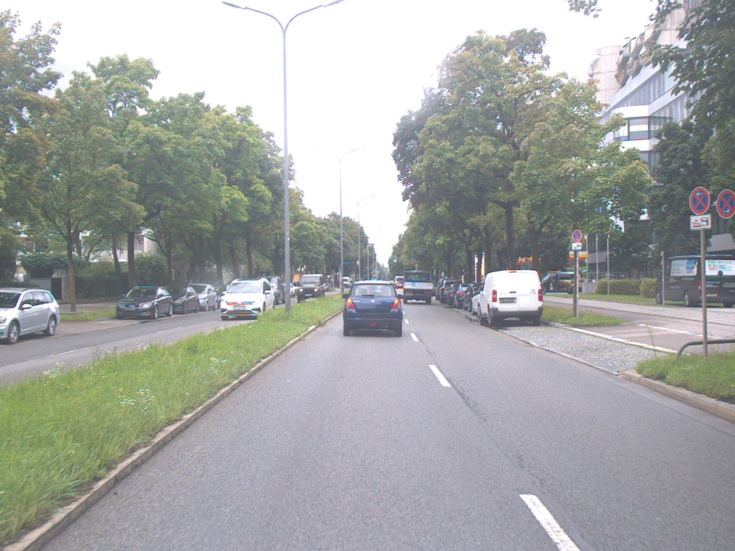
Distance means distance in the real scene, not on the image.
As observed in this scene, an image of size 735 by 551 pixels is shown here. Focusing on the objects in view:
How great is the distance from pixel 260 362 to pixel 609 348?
909 centimetres

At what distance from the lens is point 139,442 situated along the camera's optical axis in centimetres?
660

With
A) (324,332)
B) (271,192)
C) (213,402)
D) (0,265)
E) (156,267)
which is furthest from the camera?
(156,267)

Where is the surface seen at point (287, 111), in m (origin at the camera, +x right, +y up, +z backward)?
(-2.65, 5.19, -26.44)

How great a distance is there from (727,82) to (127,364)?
30.0 feet

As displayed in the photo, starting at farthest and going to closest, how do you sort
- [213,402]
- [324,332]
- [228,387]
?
[324,332] > [228,387] > [213,402]

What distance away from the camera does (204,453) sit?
6.94m

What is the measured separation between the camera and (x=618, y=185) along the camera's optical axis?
1051 inches

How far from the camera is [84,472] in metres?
5.34

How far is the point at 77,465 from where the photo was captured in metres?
5.39

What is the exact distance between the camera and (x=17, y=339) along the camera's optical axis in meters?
22.6

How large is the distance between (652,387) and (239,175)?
157 feet

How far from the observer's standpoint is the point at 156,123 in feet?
134

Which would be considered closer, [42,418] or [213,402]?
[42,418]

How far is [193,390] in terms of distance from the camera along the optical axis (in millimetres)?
8856

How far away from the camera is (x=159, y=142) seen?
3876cm

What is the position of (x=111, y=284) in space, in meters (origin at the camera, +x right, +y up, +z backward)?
(-18.78, -0.64, -58.38)

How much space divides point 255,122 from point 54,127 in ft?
92.7

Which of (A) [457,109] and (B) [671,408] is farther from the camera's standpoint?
(A) [457,109]

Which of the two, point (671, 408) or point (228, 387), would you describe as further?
point (228, 387)

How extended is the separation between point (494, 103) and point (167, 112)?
16437 millimetres

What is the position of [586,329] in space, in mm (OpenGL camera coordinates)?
(6990, -1629, -25314)

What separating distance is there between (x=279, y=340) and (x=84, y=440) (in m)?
10.6
